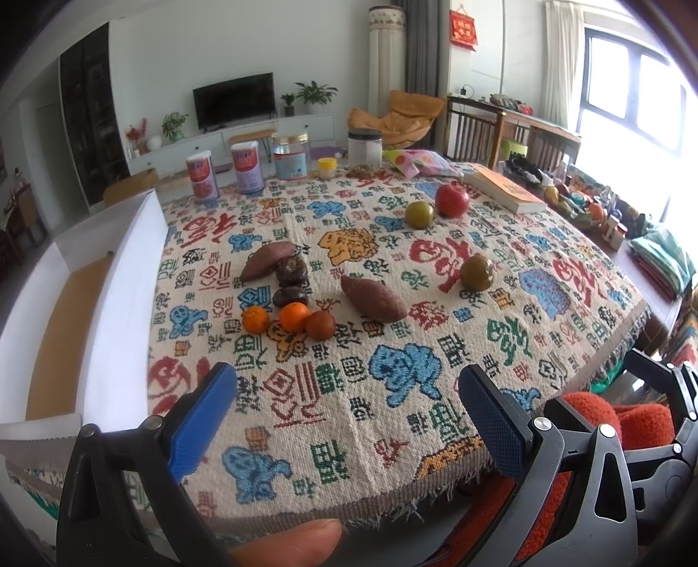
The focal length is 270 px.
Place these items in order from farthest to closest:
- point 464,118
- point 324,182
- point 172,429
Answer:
point 464,118 > point 324,182 > point 172,429

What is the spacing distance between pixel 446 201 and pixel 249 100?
279.9 centimetres

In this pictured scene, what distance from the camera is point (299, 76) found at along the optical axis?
7.181 feet

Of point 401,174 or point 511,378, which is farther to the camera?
point 401,174

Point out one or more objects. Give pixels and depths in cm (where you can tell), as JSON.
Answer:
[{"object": "green apple", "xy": [419, 215], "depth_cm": 43.2}, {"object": "brownish round fruit", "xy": [321, 325], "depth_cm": 27.5}, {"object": "green-brown pear", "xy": [477, 273], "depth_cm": 31.9}, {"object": "snack bag", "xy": [419, 162], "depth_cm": 61.3}, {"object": "white box", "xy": [79, 305]}, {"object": "red apple", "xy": [452, 201], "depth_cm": 46.0}]

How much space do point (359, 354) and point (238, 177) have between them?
0.508m

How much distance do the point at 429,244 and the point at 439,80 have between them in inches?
100.77

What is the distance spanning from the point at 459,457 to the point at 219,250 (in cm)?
44.8

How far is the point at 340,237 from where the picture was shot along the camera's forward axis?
1.423 ft

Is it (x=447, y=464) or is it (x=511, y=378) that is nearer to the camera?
(x=447, y=464)

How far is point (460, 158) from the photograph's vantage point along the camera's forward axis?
2117 mm

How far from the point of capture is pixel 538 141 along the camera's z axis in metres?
2.280

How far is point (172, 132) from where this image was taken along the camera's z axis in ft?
6.838

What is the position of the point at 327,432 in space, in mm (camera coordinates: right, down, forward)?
(-16, 127, 215)

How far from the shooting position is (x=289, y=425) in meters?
0.219

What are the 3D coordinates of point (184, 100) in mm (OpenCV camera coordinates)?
(-1726, -2019, 1957)

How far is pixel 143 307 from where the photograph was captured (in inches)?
11.40

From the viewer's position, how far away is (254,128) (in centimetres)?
232.7
